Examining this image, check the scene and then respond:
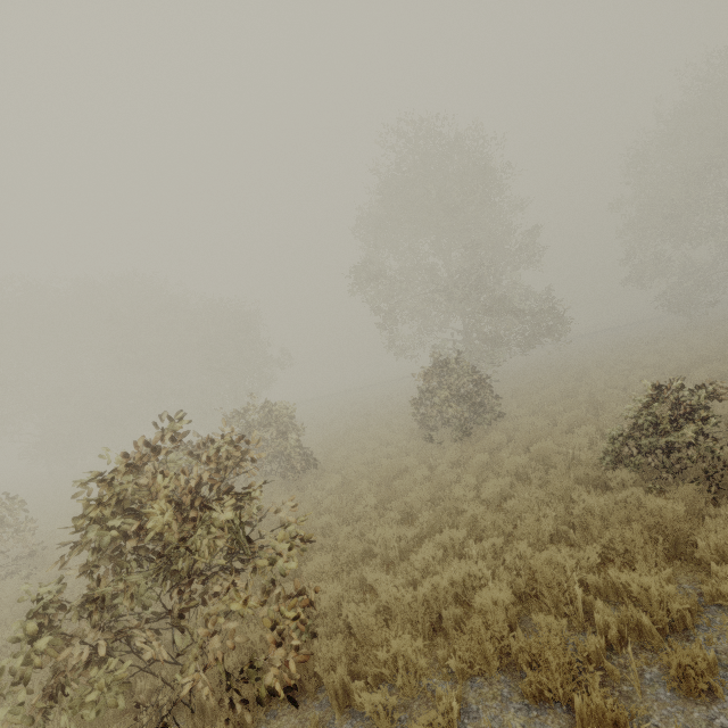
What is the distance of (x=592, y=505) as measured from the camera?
6.66 meters

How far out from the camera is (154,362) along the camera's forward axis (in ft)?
104

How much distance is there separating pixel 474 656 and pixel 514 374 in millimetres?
22781

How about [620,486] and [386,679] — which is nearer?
[386,679]

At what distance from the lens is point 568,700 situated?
3699 millimetres

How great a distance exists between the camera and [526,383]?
22125 mm

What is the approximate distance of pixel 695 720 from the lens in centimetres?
332

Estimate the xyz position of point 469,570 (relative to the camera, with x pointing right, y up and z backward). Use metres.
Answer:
(1.78, -3.50, -6.17)

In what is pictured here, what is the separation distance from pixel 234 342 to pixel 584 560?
30.2 m

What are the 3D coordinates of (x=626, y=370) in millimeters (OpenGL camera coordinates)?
(13247, -316, -18391)

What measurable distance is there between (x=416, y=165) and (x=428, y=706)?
25.0 metres

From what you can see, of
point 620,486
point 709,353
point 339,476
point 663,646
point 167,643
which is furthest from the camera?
point 709,353

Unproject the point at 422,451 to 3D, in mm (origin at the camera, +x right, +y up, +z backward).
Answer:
(1993, -2960, -12383)

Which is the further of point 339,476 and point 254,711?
point 339,476

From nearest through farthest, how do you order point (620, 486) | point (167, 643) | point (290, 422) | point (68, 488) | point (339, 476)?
point (167, 643) < point (620, 486) < point (339, 476) < point (290, 422) < point (68, 488)

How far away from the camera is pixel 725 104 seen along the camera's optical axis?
941 inches

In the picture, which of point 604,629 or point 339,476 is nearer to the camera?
point 604,629

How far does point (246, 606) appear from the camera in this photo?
4094 millimetres

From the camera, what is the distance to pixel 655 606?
14.3 ft
